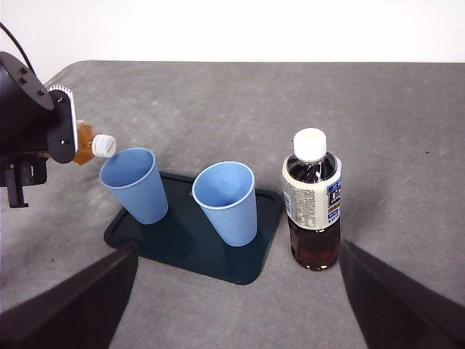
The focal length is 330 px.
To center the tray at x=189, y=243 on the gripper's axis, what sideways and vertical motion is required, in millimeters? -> Aligning the claw with the tray at x=189, y=243 in gripper coordinates takes 73mm left and 202mm down.
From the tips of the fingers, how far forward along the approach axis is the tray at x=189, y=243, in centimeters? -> The gripper's remaining advance to be level with the tray at x=189, y=243 is 31.5cm.
